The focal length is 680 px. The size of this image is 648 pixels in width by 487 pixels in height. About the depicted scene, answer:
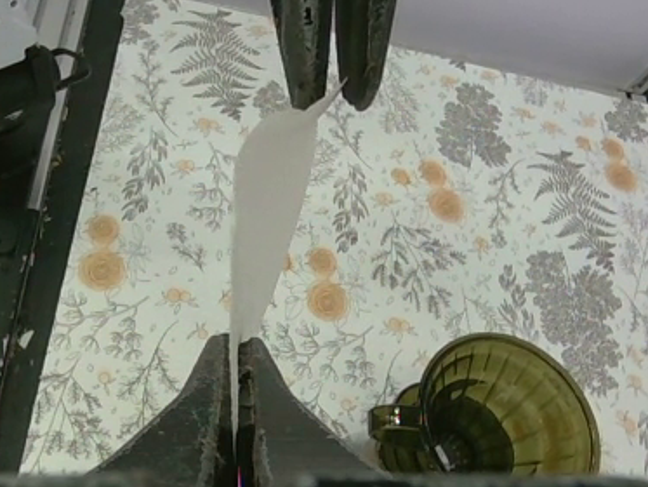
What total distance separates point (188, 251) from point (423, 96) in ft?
1.137

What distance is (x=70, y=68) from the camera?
661 millimetres

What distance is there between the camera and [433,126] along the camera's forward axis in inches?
30.52

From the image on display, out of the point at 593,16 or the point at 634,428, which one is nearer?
the point at 634,428

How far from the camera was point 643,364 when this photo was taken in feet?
2.282

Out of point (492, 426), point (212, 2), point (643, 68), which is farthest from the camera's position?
point (643, 68)

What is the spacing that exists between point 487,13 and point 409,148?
0.239 m

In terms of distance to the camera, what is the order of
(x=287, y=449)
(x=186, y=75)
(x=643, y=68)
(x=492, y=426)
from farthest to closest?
(x=643, y=68)
(x=186, y=75)
(x=492, y=426)
(x=287, y=449)

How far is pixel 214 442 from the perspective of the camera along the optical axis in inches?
3.47

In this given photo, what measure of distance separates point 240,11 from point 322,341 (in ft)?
1.484

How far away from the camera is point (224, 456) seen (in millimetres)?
87

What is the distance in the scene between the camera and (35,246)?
1.846 ft

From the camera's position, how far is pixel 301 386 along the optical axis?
57.1 cm

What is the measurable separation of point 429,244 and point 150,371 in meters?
0.305

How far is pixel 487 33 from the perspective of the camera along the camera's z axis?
89.4cm

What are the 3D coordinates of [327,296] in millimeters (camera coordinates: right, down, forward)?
(2, 49, 624)

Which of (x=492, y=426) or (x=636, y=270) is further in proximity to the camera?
(x=636, y=270)

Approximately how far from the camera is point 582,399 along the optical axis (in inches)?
15.69

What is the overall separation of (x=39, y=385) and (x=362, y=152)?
39.7cm

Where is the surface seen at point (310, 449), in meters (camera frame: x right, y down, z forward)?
(-0.002, 0.026, 0.086)

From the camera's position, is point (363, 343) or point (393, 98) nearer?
point (363, 343)

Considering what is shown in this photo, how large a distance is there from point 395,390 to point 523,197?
28.3cm

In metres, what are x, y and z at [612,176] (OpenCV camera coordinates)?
(0.326, -0.075, 0.820)
